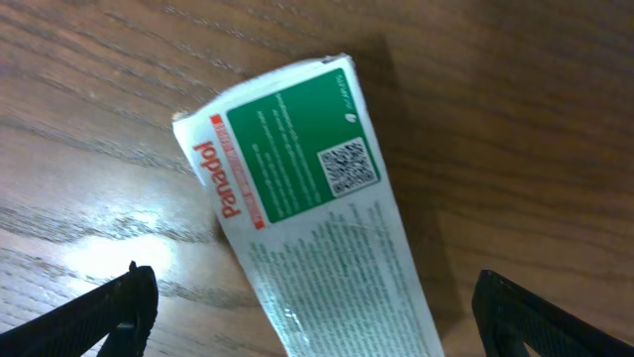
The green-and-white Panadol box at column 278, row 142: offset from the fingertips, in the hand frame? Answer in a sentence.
Along the gripper's own axes, the green-and-white Panadol box at column 278, row 142 is offset from the fingertips by 1.0 cm left, 4.3 cm up and 1.4 cm forward.

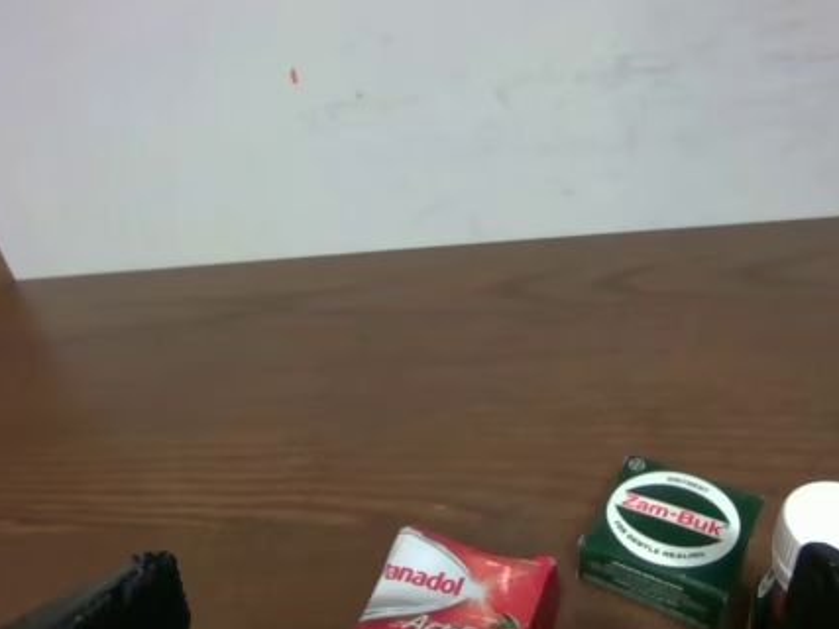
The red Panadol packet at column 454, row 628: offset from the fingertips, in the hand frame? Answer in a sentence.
Along the gripper's own axes, the red Panadol packet at column 454, row 628 is offset from the fingertips by 0.4 cm left, 11.9 cm down and 9.4 cm forward.

